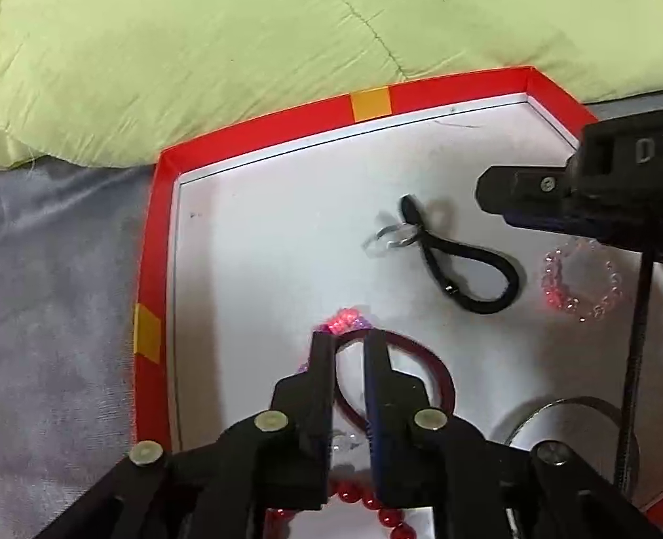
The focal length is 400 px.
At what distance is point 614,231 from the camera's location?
93 millimetres

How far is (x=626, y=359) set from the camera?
138mm

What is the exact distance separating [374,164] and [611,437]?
0.19 meters

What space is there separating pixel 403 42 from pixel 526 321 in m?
0.18

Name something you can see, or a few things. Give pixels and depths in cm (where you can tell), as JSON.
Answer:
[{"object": "silver bangle", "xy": [565, 411]}, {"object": "clear pink bracelet", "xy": [582, 279]}, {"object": "red-rimmed white tray", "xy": [270, 124], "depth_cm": 23.7}, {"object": "pink bead bracelet", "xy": [348, 320]}, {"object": "long green pillow", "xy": [279, 25], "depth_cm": 20.3}, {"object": "small silver ring", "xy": [389, 237]}]

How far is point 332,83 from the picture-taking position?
9.03 inches

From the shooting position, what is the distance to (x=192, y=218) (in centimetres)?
22.9

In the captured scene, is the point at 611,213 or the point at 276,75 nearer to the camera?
the point at 611,213

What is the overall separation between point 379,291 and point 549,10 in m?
0.23

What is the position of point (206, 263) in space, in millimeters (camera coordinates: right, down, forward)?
(-67, -3, 209)

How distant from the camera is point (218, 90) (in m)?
0.22

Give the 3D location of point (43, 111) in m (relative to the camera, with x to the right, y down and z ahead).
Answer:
(-0.187, -0.097, 0.195)

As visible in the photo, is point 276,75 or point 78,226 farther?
point 78,226

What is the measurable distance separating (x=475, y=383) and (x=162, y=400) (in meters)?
0.13

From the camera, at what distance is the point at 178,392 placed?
17.0 centimetres

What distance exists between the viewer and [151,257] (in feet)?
0.62

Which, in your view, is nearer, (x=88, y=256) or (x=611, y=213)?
(x=611, y=213)

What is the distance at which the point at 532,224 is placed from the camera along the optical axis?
132 millimetres
